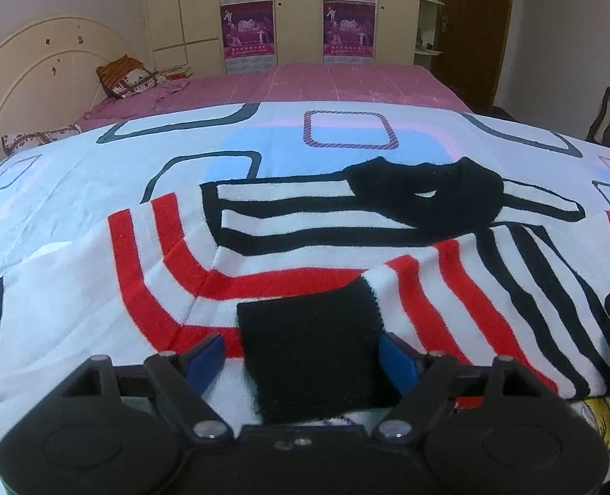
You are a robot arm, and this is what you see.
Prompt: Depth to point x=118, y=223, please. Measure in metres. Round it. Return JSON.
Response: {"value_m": 0.21}

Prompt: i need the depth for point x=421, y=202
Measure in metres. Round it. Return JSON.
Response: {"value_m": 0.24}

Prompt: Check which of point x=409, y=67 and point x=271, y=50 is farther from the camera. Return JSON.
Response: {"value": "point x=271, y=50"}

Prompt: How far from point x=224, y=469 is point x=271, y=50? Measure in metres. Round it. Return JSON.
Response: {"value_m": 2.50}

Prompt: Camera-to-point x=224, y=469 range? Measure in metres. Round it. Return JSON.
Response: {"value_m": 0.05}

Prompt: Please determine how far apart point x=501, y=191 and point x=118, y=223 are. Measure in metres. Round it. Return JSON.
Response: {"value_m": 0.34}

